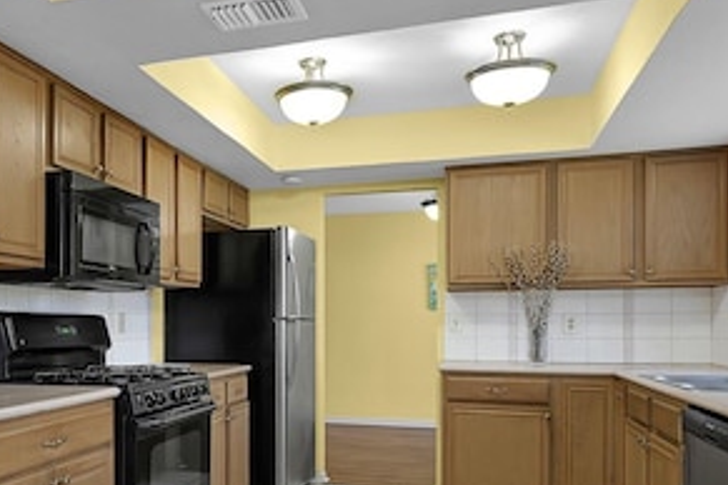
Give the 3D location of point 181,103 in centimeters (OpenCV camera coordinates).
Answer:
(-87, -63, 311)

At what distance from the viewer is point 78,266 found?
2.56 metres

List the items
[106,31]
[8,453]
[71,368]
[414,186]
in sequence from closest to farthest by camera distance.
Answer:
[8,453] < [106,31] < [71,368] < [414,186]

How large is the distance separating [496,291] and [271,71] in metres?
2.09

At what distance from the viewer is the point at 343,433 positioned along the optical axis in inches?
270

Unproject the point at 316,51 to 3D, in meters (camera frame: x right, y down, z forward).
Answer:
(-0.26, -0.89, 3.37)

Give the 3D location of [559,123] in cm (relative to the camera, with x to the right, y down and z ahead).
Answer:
(107, -64, 425)

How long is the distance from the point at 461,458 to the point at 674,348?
154cm

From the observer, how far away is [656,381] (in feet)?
10.5

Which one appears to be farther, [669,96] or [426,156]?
[426,156]

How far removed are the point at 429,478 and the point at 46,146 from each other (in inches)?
146

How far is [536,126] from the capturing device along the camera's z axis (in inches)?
168

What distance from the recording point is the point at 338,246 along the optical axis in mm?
7762

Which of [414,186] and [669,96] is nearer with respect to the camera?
[669,96]

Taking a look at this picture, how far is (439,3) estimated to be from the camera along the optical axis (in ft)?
7.55

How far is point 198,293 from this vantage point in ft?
13.7

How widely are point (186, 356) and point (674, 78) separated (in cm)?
292

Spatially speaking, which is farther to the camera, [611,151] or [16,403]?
[611,151]

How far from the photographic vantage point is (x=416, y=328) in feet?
24.7

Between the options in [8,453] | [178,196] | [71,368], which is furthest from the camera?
[178,196]

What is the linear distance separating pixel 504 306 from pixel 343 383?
11.0 feet

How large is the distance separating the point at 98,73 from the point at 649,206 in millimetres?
3217

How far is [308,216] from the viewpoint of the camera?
5.04m
